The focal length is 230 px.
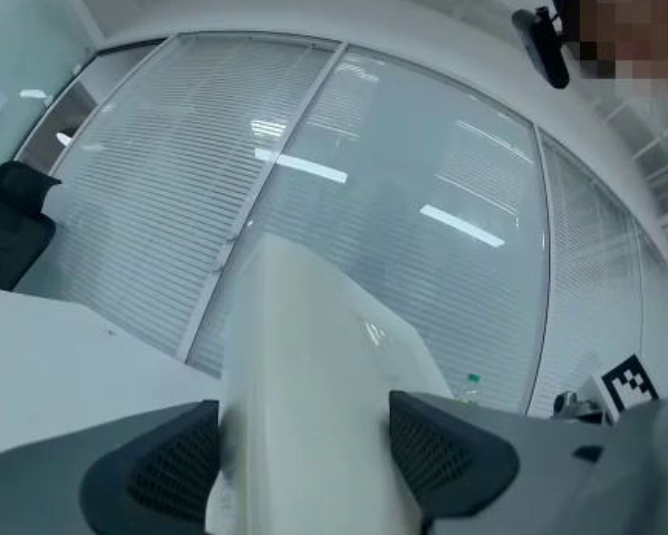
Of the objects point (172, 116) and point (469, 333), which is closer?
point (469, 333)

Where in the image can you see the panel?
(306, 405)

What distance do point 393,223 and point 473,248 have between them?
0.921ft

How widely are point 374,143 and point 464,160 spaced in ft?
1.159

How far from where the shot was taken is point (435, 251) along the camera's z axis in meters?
0.690

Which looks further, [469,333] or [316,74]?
[316,74]

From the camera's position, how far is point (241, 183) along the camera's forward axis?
2.223 feet

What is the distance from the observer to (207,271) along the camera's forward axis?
0.589 m

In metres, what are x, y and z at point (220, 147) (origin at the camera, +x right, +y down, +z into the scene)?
(-0.386, -0.429, 0.708)

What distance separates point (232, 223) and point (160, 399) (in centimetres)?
48.3

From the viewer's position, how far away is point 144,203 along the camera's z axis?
0.619 m

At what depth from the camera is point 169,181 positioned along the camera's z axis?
651mm

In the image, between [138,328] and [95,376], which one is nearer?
[95,376]

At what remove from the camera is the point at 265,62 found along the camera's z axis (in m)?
0.871

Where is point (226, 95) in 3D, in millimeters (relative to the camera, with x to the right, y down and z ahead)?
(-423, -731, 785)

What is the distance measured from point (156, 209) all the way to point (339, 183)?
23.61 inches

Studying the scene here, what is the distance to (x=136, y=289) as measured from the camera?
54.6 centimetres

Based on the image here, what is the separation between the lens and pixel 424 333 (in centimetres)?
62.3
